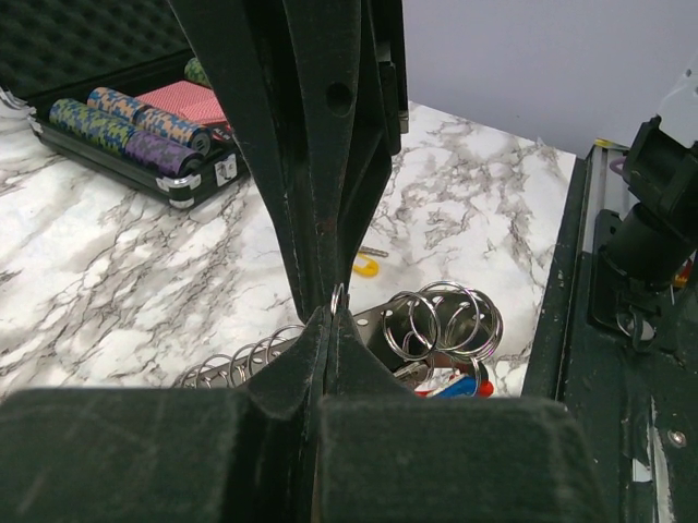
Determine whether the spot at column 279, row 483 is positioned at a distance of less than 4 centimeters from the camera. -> No
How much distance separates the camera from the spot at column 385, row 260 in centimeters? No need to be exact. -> Roughly 39 centimeters
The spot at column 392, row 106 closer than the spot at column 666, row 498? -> Yes
